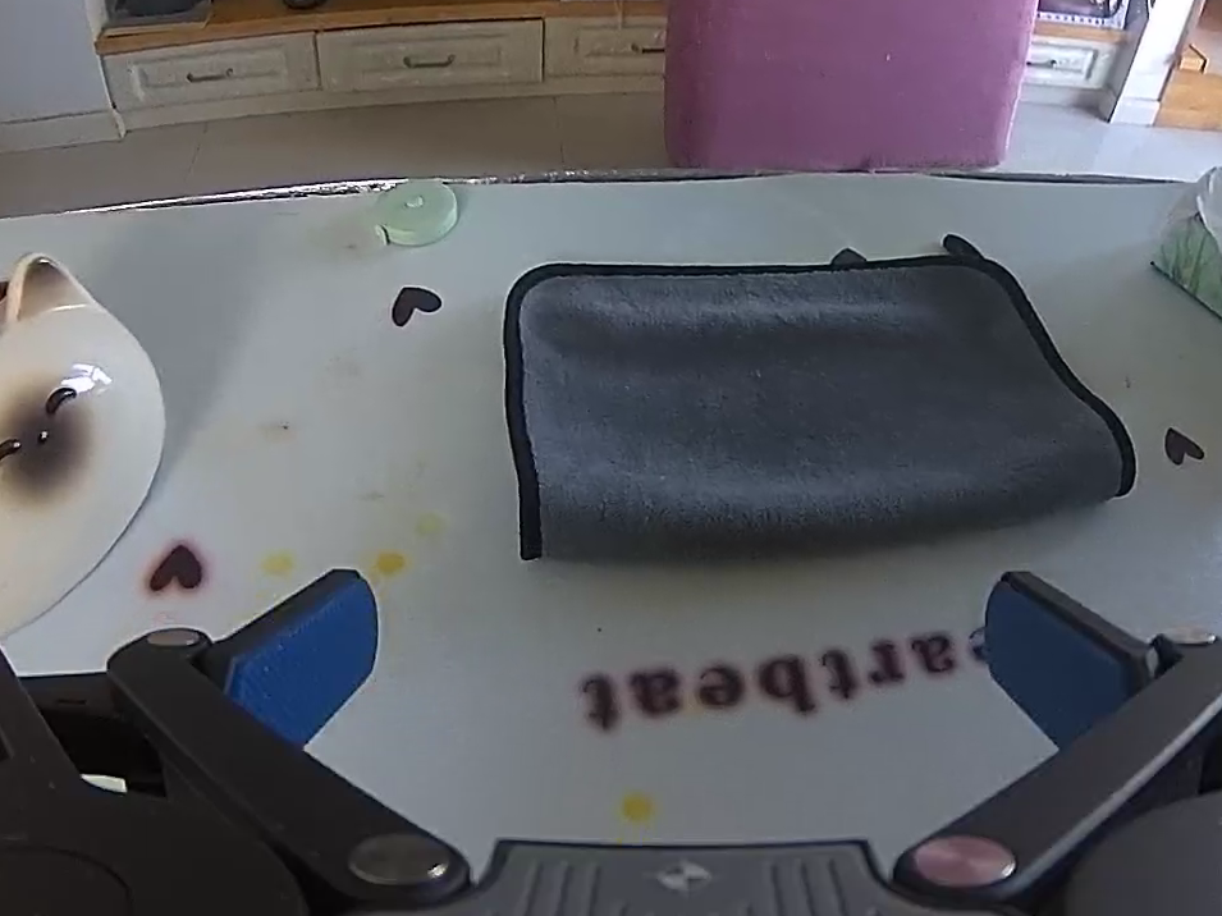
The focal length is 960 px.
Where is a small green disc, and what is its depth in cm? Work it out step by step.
Pixel: (419, 210)
Edges: (372, 214), (460, 214)
Size in pixels = 460 - 372 = 88 px
Real size ~ 5.4 cm
Depth = focal length * real size / size in pixels = 960 * 5.4 / 88 = 58.9 cm
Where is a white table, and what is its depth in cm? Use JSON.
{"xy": [378, 425], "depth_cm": 45.5}
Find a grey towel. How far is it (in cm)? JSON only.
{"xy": [787, 412], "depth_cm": 47.1}
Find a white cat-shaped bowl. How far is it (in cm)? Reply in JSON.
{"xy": [0, 450], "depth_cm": 31.2}
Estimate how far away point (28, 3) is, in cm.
158.9
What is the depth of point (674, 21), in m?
1.73
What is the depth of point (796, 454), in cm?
45.3
